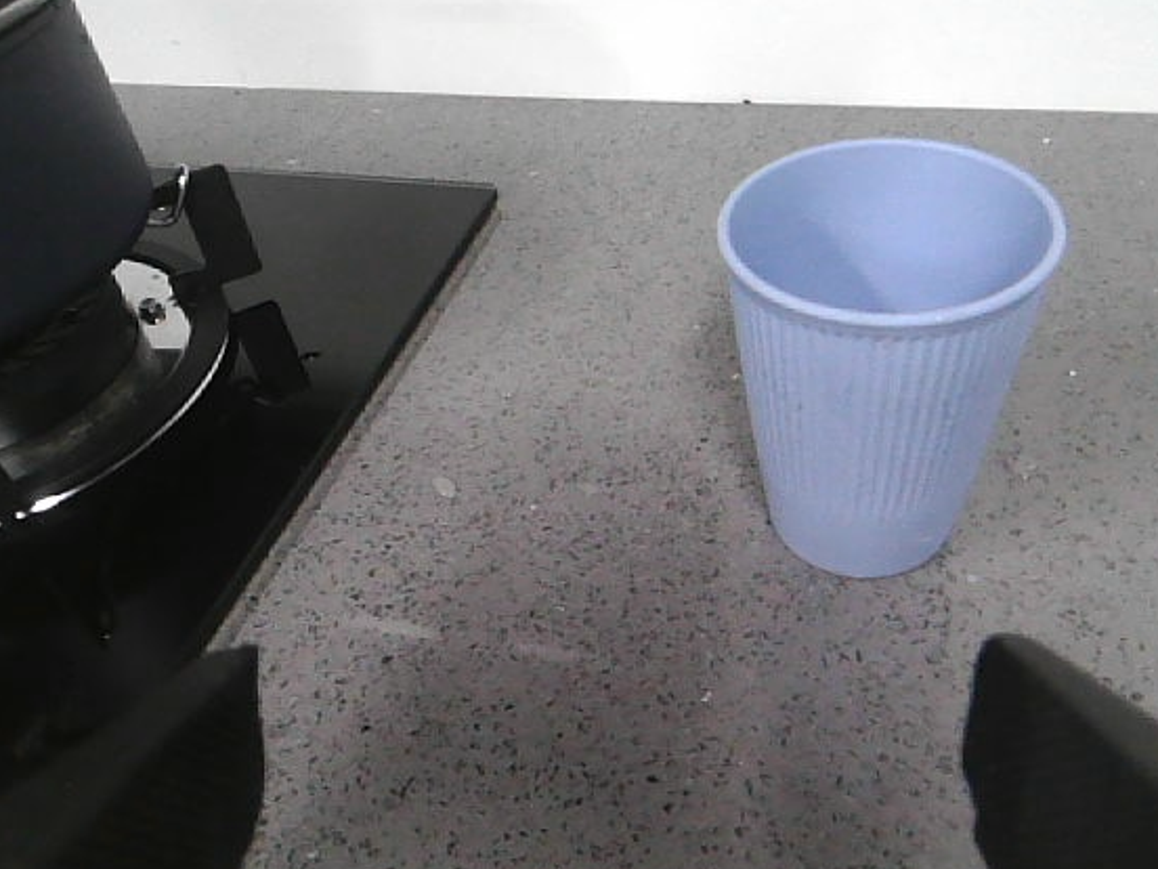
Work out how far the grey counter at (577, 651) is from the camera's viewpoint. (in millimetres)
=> About 299 millimetres
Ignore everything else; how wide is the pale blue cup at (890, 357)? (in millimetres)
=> About 73 millimetres
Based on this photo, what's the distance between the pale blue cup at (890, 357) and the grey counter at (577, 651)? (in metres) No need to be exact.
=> About 0.13 metres
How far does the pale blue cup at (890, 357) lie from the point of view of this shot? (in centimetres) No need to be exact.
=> About 23 centimetres
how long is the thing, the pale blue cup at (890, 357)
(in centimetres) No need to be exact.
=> About 12 centimetres
